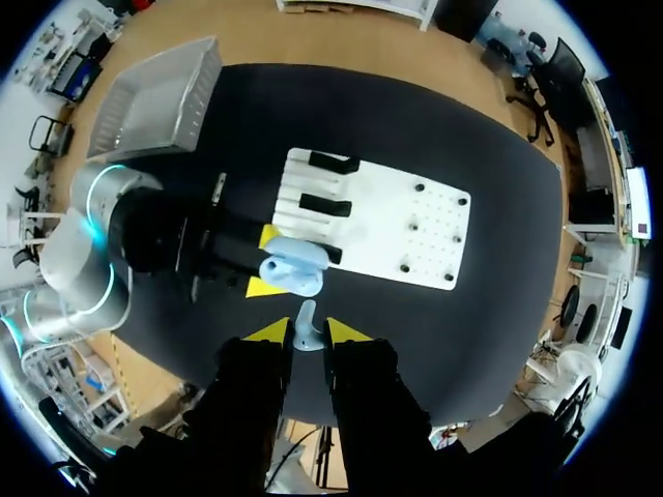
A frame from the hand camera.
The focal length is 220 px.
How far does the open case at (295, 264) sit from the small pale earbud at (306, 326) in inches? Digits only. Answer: 2.6
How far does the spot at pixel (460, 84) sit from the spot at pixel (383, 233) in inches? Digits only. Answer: 58.2
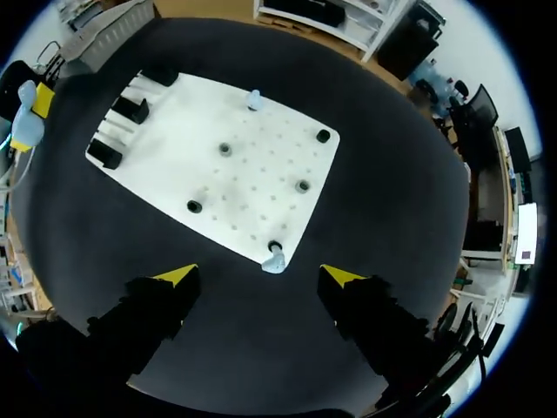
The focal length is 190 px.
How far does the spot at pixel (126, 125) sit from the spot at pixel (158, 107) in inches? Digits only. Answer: 2.0
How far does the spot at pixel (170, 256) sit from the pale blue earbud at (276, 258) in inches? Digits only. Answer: 4.3
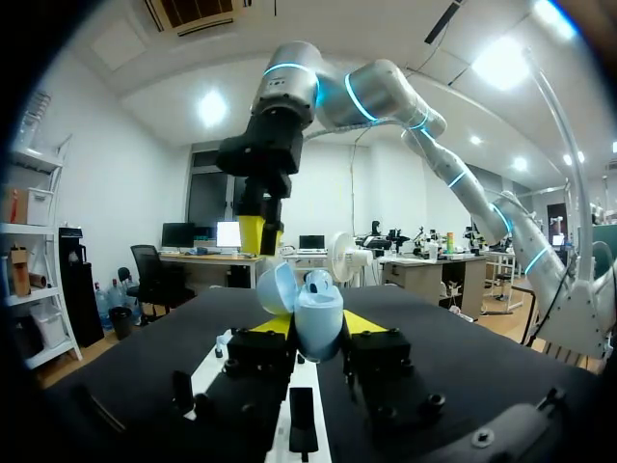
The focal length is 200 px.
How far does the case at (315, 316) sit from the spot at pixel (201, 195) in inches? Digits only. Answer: 132.1
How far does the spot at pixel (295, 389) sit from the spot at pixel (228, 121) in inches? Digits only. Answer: 111.8
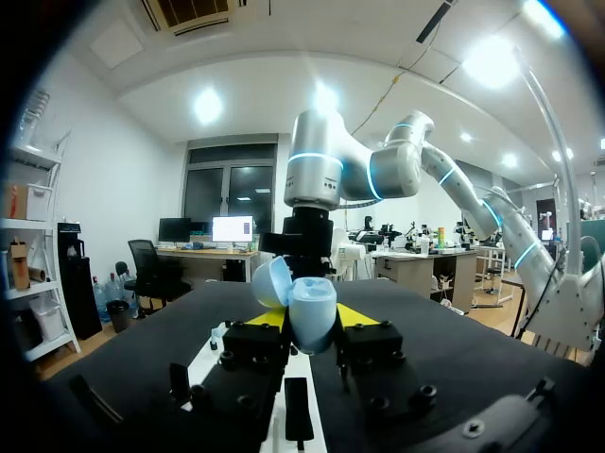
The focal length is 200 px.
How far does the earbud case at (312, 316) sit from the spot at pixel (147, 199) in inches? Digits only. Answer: 121.3
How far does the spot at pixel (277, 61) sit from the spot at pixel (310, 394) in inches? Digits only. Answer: 80.1
